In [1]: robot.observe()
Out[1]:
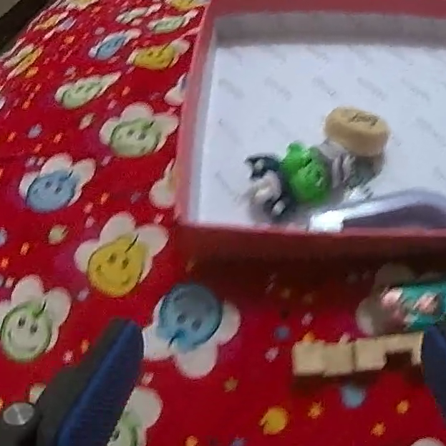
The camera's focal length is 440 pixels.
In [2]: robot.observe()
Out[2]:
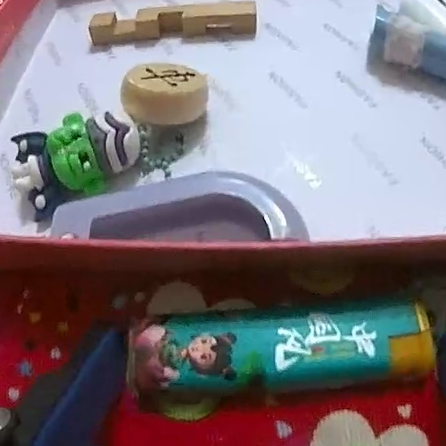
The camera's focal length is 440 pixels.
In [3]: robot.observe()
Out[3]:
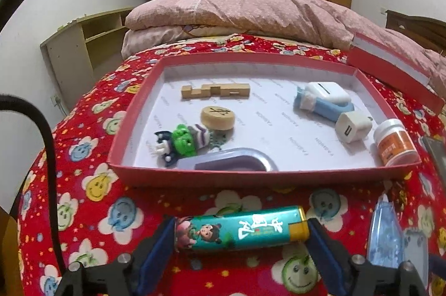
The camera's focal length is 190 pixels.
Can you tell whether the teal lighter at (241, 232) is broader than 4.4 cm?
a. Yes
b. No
b
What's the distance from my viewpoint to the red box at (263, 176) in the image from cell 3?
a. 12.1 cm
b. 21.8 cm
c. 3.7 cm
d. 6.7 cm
a
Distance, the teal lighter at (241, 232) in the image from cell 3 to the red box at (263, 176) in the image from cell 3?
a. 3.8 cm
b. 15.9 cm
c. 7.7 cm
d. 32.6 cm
a
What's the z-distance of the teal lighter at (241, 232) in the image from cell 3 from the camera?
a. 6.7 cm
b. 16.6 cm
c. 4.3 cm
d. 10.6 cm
d
